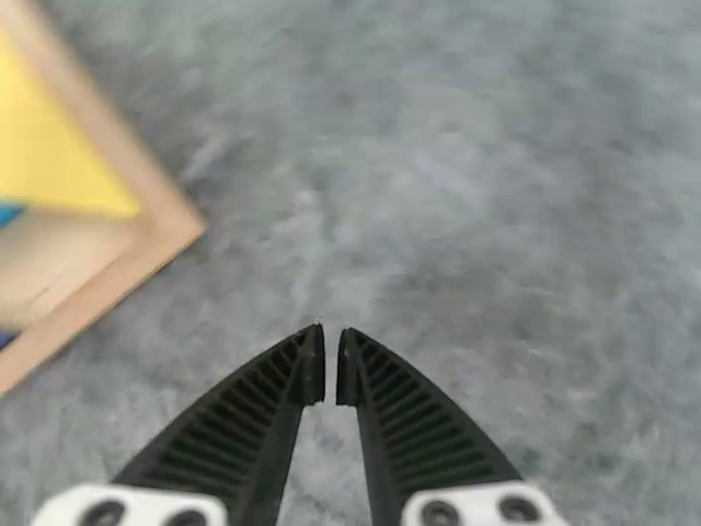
When the spot at 126,81 and the spot at 657,312 are compared by distance to the camera, the closer is the spot at 126,81.
The estimated depth of the spot at 52,226 from the camera is 15.1 cm.
The distance between the lens and the spot at 478,190 is 16.7 cm.
The estimated depth of the spot at 59,207 from the camera is 15.0 cm.
Measured from the camera, the spot at 652,253 is 17.7 cm away.
The distance from the camera to the spot at 333,235 is 16.2 cm.
In the real scene, the spot at 333,235 and the spot at 652,253 are separated by 11.4 cm, point to point.
